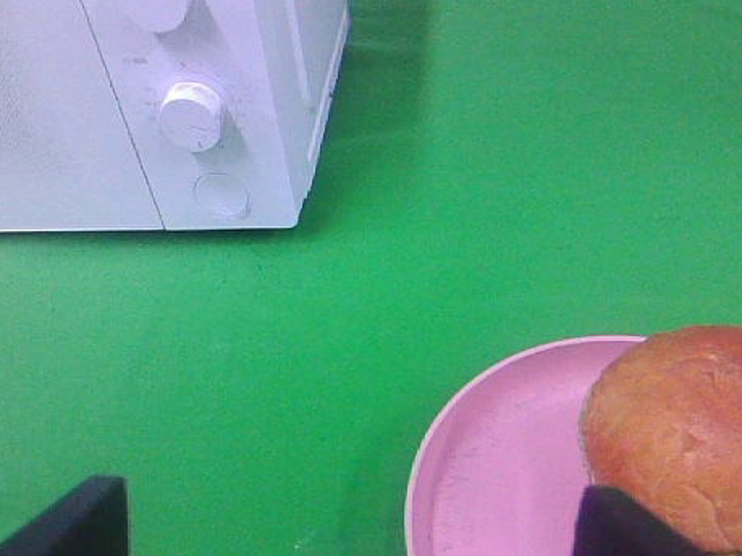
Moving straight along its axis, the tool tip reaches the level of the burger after 6 inches.
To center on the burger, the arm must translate right.
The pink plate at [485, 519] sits 15 inches from the camera.
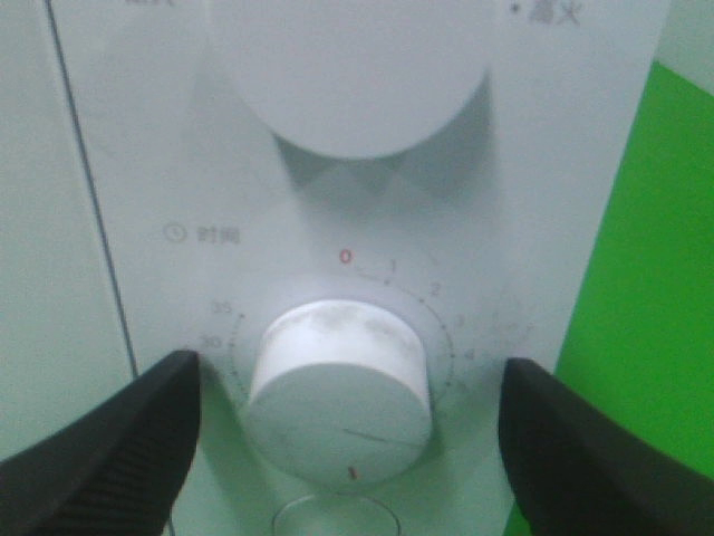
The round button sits 6 inches from the camera.
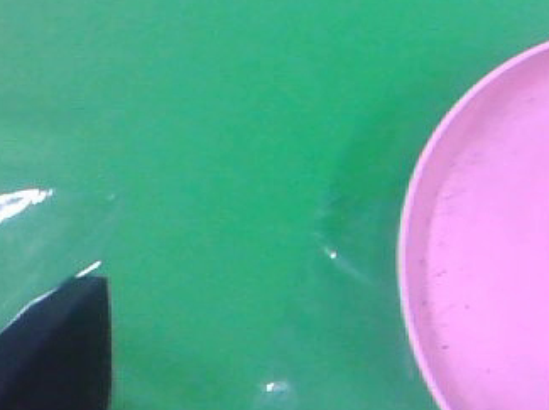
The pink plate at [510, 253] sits 13 inches from the camera.
